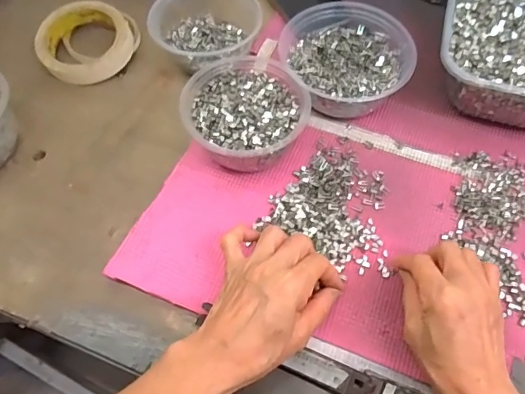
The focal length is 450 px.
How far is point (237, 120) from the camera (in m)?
0.413
